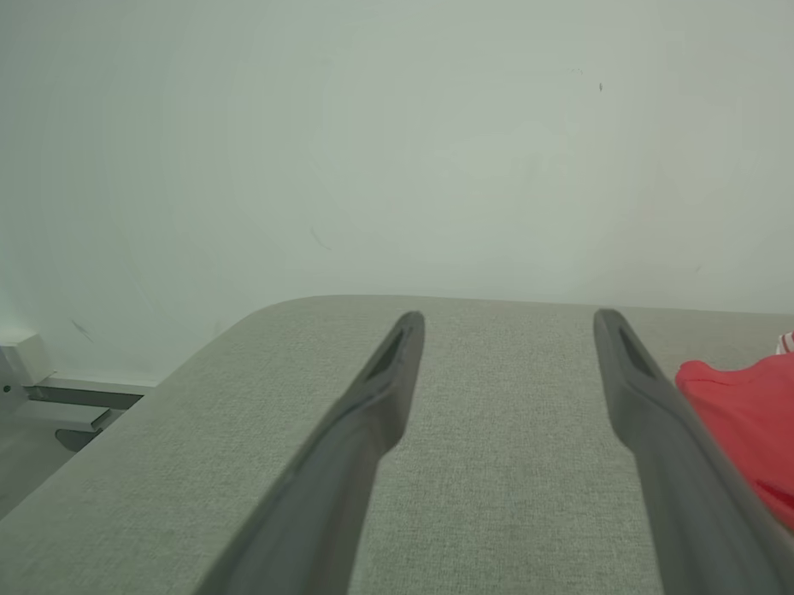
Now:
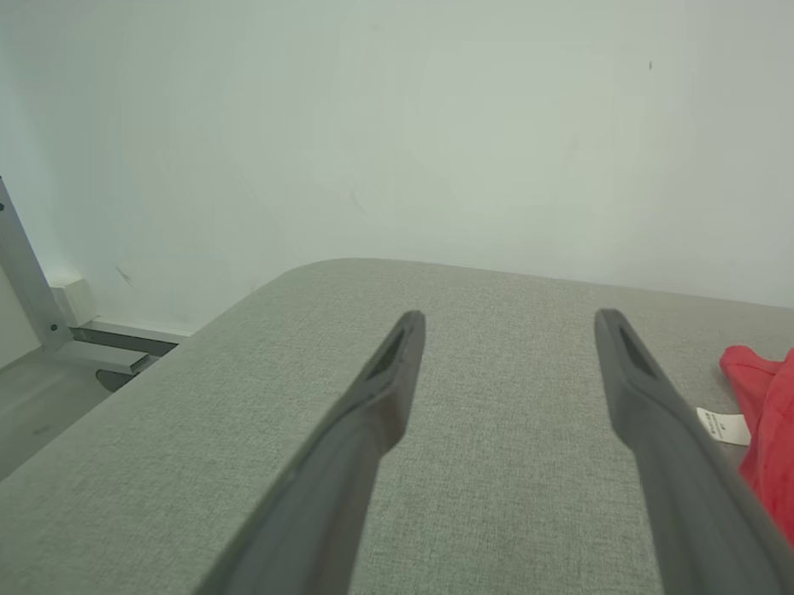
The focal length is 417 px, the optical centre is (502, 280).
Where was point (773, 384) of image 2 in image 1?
[737, 398]
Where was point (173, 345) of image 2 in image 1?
[138, 396]
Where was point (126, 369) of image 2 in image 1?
[87, 426]
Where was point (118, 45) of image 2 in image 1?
[61, 94]
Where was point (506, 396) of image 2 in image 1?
[475, 434]
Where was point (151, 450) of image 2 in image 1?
[105, 525]
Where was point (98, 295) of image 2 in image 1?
[53, 351]
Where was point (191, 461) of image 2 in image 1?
[147, 534]
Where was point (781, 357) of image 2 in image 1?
[745, 366]
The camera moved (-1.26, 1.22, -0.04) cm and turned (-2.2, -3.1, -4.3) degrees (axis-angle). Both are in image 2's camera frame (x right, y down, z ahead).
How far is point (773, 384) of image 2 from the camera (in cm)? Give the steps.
In image 1: (737, 398)
Lens distortion: small
Corrected for the turn = (737, 398) rotated by (2.2, 3.1, 4.3) degrees = (756, 403)
Shift in y = 403 - 384 = 19 px
Pixels from centre = 403 - 280 = 123 px
Depth = (focal length * move down - pixels from centre * move ahead) / shift = (417 * 1.22 - 123 * (-0.04)) / 19 = (508.74 - (-4.92)) / 19 = 513.66 / 19 = 27.0 cm
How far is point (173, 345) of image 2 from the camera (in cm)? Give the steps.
In image 1: (138, 396)
Lens distortion: too large to triangulate
Depth by eye: about 75.0 cm
